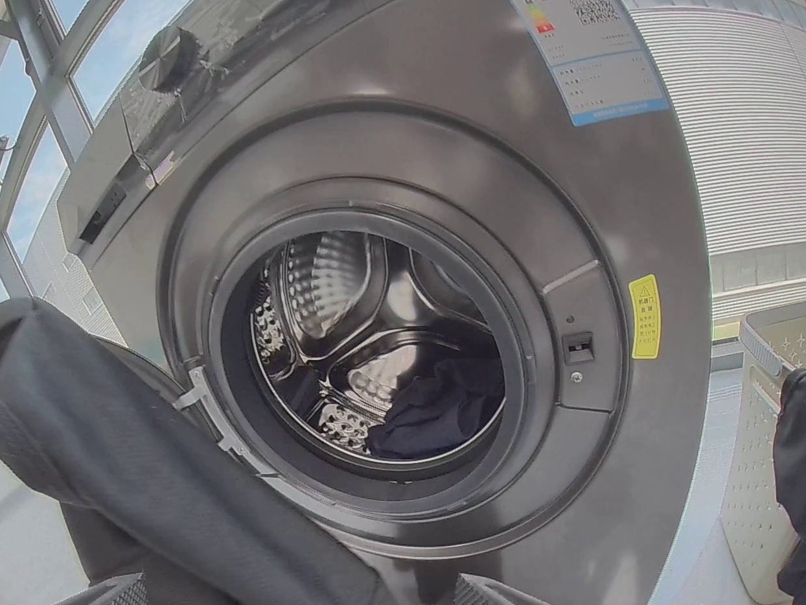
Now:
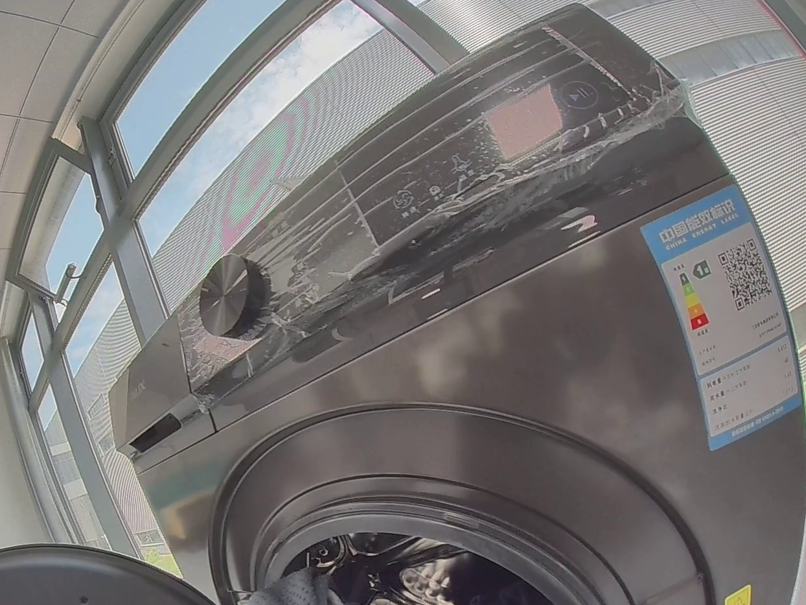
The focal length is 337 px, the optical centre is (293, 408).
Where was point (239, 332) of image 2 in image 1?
[172, 86]
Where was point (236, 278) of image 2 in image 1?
[171, 44]
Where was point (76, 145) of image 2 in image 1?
[0, 14]
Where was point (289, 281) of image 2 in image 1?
[214, 34]
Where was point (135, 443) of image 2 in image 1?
[84, 234]
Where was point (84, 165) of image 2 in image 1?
[10, 32]
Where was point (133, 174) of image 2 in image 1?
[64, 31]
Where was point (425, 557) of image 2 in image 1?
[369, 354]
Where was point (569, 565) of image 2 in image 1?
[467, 242]
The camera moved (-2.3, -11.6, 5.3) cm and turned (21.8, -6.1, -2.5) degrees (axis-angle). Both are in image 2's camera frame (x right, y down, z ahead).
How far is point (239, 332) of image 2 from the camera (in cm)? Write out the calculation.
Match in image 1: (172, 86)
Lens distortion: too large to triangulate
Depth by eye ≈ 22.8 cm
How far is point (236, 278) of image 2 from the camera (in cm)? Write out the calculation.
Match in image 1: (171, 44)
Lens distortion: too large to triangulate
Depth by eye ≈ 21.6 cm
